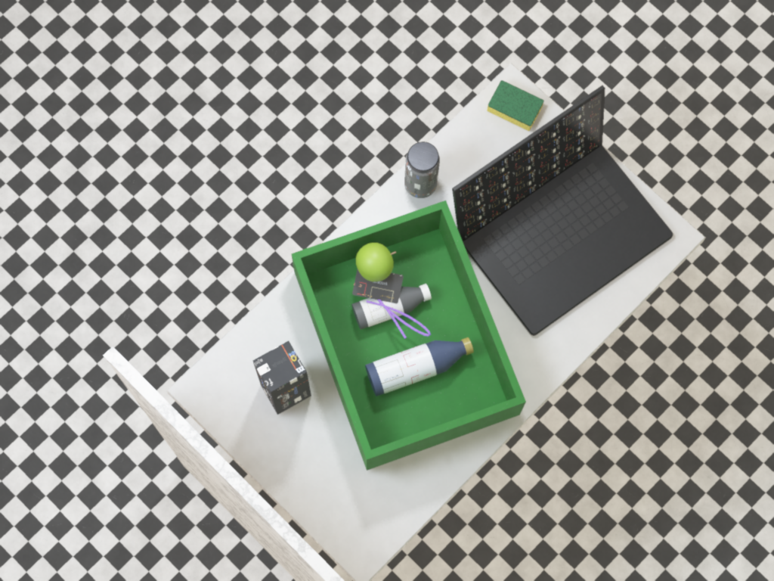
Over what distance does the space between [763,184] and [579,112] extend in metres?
1.055

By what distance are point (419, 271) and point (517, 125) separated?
35.3cm

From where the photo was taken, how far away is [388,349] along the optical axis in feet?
9.395

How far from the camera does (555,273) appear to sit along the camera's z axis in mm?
2897

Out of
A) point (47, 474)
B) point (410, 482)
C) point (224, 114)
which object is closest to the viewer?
point (410, 482)

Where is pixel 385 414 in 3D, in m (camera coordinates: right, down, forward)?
(-0.002, 0.228, 2.830)

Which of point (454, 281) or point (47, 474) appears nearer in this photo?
point (454, 281)

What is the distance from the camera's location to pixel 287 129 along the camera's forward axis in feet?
12.190

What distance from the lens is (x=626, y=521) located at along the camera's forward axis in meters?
3.468

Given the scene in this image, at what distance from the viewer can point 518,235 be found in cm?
291.6

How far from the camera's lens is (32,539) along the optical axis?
11.299 ft

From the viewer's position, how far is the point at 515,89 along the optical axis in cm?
297.7

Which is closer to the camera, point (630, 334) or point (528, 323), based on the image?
point (528, 323)

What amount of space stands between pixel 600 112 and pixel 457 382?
56.5cm

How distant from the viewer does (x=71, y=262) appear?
3.620 metres

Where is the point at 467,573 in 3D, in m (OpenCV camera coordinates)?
(0.179, 0.631, 3.433)

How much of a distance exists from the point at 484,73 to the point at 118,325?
107.2 centimetres
